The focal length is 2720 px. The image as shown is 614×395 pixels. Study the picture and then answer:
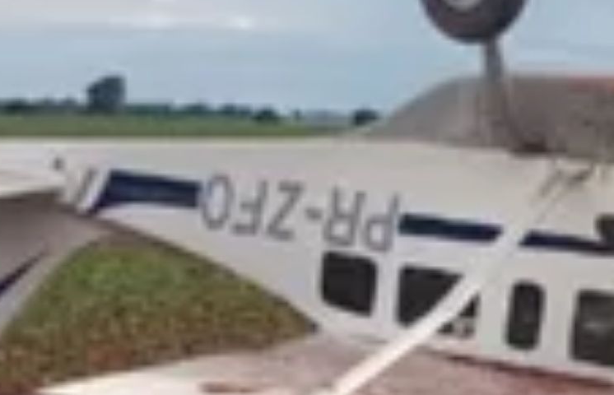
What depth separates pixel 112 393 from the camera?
1278cm

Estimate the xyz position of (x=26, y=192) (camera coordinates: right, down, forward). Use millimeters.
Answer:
(-1621, -30, 15827)

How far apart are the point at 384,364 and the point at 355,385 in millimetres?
297

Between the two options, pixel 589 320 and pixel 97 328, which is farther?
pixel 97 328

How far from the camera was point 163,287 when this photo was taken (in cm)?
2638

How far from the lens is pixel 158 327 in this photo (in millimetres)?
21737

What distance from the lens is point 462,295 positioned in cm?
1342

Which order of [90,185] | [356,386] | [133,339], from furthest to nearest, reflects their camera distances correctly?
[133,339], [90,185], [356,386]

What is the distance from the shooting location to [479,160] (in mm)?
14022

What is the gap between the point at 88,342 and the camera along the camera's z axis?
2050 centimetres

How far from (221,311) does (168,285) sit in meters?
3.34

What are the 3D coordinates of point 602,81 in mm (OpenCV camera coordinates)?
(1506, -594, 13810)

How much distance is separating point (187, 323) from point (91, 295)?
337cm

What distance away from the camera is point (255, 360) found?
13781 mm

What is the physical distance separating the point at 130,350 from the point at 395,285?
6.05 metres

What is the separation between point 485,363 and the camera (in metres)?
13.4

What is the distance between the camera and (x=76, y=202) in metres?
15.8

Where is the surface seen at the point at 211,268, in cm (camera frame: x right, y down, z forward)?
(-98, 73, 2777)

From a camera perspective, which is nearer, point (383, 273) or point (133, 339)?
point (383, 273)

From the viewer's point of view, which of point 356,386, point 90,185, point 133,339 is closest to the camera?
point 356,386

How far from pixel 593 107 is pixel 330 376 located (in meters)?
1.91

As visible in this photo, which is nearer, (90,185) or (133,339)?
(90,185)

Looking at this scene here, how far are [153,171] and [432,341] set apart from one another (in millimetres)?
2488
